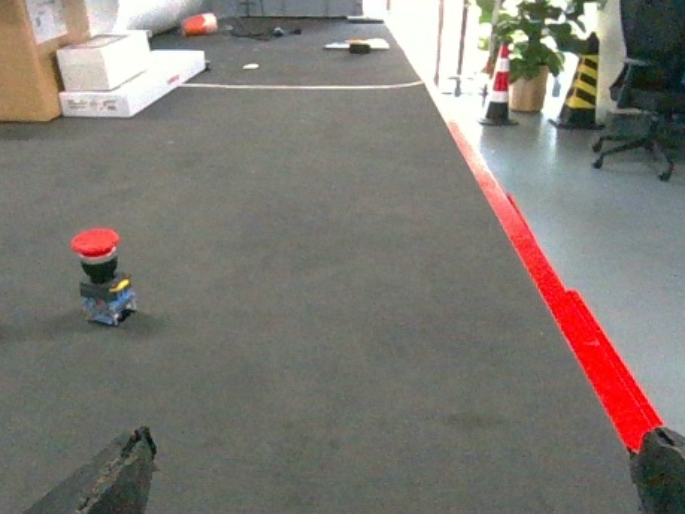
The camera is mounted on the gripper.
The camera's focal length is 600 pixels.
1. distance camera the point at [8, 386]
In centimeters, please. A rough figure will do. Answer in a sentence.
The distance from the camera to the point at [8, 386] is 44 centimetres.
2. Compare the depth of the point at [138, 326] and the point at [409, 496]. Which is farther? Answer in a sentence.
Looking at the point at [138, 326] and the point at [409, 496], the one further back is the point at [138, 326].
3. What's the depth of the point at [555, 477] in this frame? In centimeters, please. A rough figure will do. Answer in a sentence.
The point at [555, 477] sits 37 centimetres from the camera.
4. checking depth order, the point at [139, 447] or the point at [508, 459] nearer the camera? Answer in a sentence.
In the comparison between the point at [139, 447] and the point at [508, 459], the closer to the camera is the point at [139, 447].
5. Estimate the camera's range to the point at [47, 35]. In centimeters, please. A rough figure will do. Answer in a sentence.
The point at [47, 35] lies at roughly 113 centimetres from the camera.
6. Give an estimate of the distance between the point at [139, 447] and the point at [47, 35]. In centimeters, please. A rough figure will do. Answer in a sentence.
The actual distance between the point at [139, 447] and the point at [47, 35] is close to 124 centimetres.
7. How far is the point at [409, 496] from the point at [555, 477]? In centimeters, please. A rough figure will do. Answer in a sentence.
Measured in 3D, the distance from the point at [409, 496] to the point at [555, 477] is 10 centimetres.
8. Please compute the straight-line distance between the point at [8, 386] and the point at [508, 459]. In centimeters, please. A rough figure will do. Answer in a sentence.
A string stretched from the point at [8, 386] to the point at [508, 459] would measure 37 centimetres.
